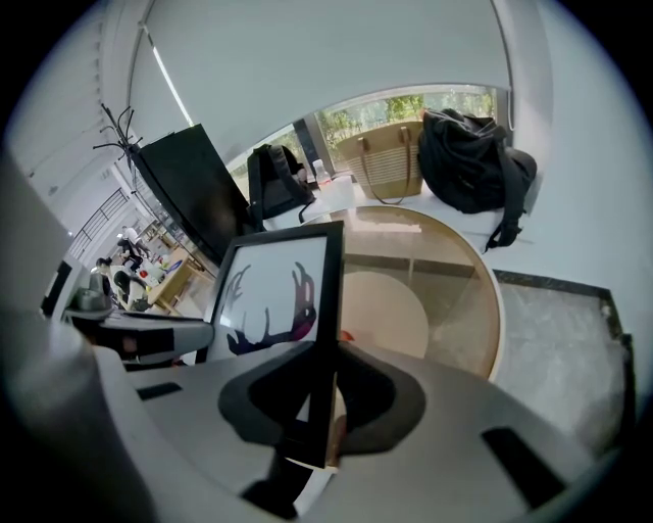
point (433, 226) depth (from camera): 13.3 in.
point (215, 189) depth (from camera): 25.4 in.
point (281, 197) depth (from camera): 29.4 in.
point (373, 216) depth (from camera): 18.1 in.
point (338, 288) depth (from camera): 4.7 in.
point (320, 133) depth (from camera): 26.5 in.
